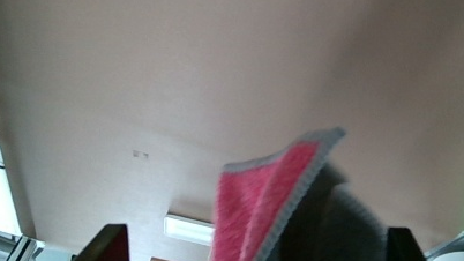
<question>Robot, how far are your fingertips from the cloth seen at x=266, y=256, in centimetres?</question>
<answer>2.8</answer>
